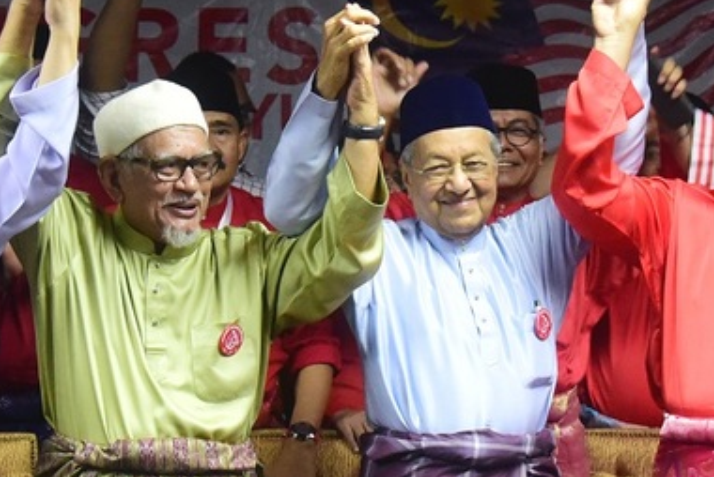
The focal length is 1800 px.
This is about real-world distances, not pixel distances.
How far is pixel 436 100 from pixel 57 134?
78 centimetres

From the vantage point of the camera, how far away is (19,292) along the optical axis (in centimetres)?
416

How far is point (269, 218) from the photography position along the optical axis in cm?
338

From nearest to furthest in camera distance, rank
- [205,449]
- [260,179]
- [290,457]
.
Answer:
[205,449]
[290,457]
[260,179]

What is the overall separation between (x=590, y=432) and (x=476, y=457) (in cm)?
104

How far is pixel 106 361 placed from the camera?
10.5 feet

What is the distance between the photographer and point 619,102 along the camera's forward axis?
3.35m

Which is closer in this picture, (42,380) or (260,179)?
(42,380)

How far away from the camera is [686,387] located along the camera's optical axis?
337 cm

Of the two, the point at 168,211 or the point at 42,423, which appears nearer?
the point at 168,211

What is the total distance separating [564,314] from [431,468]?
63 cm

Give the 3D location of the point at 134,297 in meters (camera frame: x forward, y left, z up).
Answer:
(3.26, 0.40, -0.11)

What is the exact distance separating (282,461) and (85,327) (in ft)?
2.49

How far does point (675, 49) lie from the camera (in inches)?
230

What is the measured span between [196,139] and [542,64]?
264 centimetres

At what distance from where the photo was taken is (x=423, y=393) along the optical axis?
3.35 m

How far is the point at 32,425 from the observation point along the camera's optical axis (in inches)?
164

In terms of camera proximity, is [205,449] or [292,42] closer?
[205,449]

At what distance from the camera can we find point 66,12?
10.2 feet

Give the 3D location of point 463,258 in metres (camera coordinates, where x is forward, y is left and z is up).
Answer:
(3.46, -0.20, -0.04)

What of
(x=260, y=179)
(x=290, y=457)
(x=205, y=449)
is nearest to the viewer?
(x=205, y=449)

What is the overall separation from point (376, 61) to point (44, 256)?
108cm

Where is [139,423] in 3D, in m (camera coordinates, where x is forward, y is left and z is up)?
(3.18, 0.38, -0.33)
